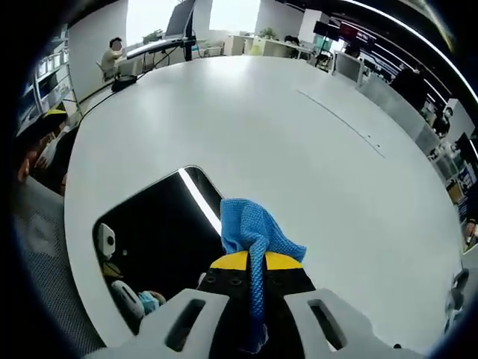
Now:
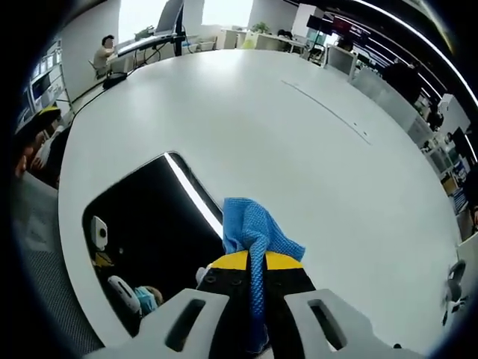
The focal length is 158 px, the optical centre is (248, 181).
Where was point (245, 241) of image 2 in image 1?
on the gripper
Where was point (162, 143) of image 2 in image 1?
[174, 149]
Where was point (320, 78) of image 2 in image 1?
[328, 86]
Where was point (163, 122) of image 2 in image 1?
[174, 127]
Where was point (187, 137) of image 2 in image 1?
[199, 144]
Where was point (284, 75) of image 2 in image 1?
[294, 82]
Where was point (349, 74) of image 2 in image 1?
[357, 81]
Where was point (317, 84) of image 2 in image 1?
[327, 91]
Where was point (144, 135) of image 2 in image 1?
[154, 140]
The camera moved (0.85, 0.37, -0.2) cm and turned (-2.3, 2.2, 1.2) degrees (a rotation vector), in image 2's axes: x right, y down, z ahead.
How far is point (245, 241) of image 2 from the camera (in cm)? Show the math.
Same point in image 1: it moves with the camera, so can't triangulate
Estimated depth ~ 11.2 cm
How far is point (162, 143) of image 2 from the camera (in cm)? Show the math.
Same point in image 1: (174, 149)
Lens distortion: too large to triangulate
Estimated depth ~ 18.4 cm
